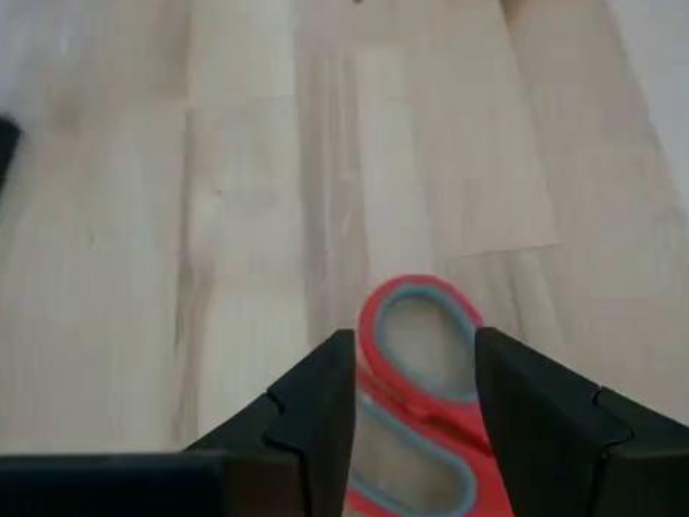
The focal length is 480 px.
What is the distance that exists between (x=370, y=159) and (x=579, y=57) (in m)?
0.098

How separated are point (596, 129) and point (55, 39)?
0.244 metres

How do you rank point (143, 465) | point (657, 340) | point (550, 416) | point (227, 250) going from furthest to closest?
point (227, 250)
point (657, 340)
point (550, 416)
point (143, 465)

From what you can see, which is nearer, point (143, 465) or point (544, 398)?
point (143, 465)

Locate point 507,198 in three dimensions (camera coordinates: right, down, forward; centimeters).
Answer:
(6.0, -2.2, 17.5)

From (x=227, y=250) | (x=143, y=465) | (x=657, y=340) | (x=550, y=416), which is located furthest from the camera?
(x=227, y=250)

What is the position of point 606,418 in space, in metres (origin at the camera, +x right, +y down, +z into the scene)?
(0.035, 0.021, 0.062)

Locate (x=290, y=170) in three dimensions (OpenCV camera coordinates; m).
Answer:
(-0.021, -0.035, 0.190)

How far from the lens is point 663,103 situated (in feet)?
0.593

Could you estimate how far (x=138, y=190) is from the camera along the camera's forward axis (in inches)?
7.68

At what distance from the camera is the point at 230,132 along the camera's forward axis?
0.200m

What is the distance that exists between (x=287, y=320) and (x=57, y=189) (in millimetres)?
113

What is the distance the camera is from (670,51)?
0.188 m

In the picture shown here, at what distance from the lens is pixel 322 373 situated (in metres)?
0.081

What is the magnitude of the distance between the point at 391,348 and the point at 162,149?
12.4 cm

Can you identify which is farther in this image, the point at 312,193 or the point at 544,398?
the point at 312,193

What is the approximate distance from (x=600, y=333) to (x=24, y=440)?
0.195 metres

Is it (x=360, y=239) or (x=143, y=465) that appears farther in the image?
(x=360, y=239)

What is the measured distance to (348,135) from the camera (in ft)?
0.632

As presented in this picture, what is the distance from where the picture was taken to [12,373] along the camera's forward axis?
0.571 ft

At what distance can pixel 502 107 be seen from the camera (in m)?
0.188

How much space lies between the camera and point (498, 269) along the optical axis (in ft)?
0.542

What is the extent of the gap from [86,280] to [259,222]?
0.068m
